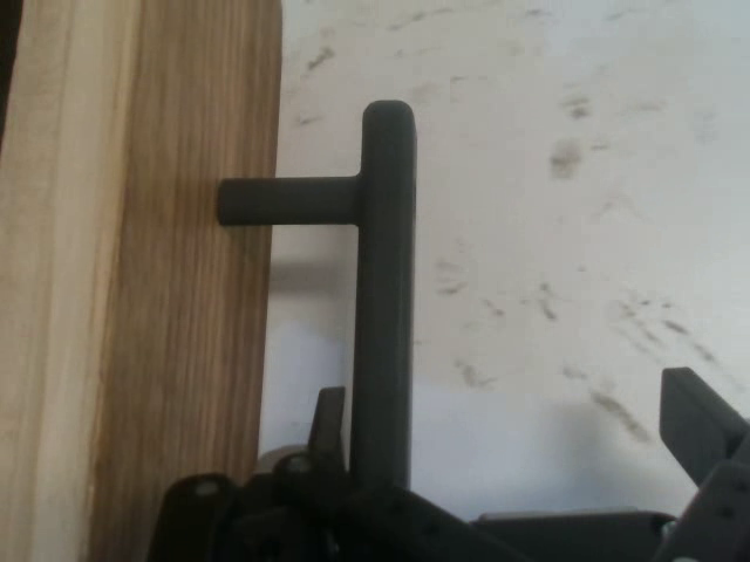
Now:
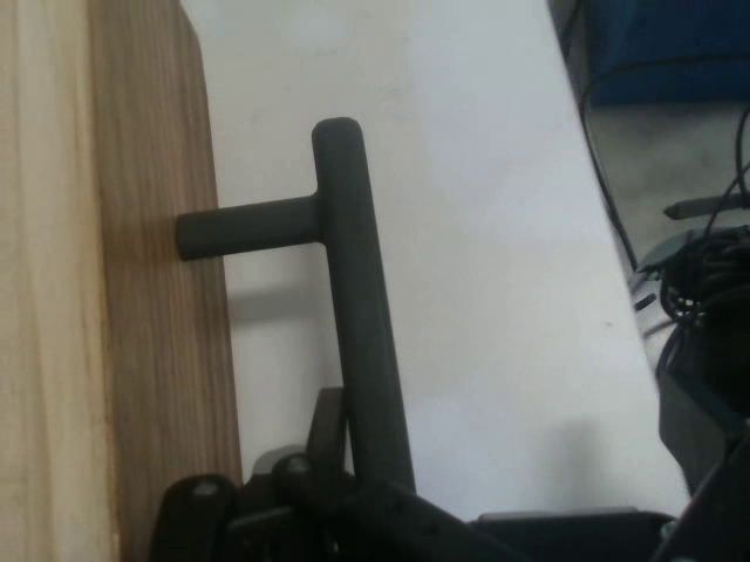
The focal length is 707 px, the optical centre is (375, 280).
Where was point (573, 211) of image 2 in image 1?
out of view
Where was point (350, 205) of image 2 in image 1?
moved
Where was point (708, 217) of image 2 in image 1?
out of view
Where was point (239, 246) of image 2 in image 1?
moved
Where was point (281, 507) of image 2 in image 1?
on the gripper
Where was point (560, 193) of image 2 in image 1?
out of view
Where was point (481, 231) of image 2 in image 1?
out of view
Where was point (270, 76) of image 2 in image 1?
out of view
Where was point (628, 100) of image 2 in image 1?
out of view
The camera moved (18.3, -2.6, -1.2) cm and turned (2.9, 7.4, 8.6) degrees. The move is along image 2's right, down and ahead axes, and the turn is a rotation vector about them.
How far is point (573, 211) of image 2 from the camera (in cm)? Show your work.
In image 1: out of view, so can't triangulate
Estimated depth ≈ 26.6 cm
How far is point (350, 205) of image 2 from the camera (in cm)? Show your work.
In image 1: it moved, so can't triangulate
Estimated depth ≈ 19.2 cm
